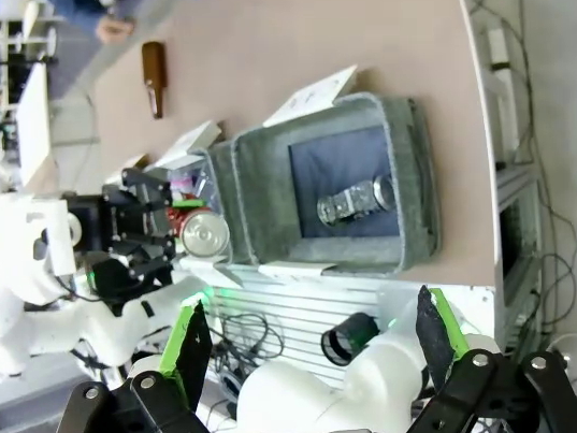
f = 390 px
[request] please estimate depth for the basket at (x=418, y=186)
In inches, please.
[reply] 18.2 inches
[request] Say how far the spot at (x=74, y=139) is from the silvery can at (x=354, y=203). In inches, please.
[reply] 121.8 inches
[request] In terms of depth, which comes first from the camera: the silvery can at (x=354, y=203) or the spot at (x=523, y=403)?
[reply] the spot at (x=523, y=403)
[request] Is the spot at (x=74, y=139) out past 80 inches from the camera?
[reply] yes
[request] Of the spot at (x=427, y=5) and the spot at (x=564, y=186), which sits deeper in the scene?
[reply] the spot at (x=564, y=186)
